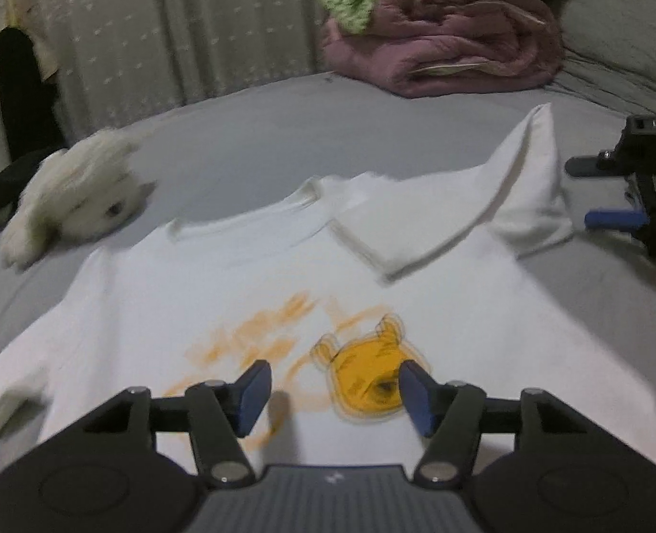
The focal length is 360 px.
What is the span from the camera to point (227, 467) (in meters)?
0.060

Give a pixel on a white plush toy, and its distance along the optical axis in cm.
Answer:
(80, 199), 32.1 cm

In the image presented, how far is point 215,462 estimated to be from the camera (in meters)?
0.061

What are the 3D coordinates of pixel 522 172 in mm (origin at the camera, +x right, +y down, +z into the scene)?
(147, -73, 235)

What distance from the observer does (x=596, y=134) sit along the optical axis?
399 millimetres

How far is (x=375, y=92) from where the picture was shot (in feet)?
2.343

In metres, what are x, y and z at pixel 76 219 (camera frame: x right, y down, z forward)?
(-0.287, -0.057, 0.331)

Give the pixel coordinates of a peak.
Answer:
[535,156]

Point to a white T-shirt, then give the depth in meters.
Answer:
(193, 290), 0.229 meters

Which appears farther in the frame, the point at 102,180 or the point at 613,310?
the point at 102,180

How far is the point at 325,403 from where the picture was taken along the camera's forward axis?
0.151 m

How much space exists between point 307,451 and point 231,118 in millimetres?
729

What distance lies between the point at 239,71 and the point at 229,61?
87 mm

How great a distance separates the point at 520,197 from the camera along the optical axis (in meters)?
0.231

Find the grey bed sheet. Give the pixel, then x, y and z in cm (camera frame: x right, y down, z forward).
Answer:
(252, 136), at (-12.2, -20.9, 54.1)

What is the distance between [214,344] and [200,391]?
0.097 metres

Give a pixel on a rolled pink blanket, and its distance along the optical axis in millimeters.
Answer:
(457, 42), 600 millimeters

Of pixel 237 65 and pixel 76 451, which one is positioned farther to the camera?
pixel 237 65

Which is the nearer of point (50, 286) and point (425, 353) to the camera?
point (425, 353)

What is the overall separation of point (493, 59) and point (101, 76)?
6.667 feet

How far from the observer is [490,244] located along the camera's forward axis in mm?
213

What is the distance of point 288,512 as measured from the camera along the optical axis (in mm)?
48
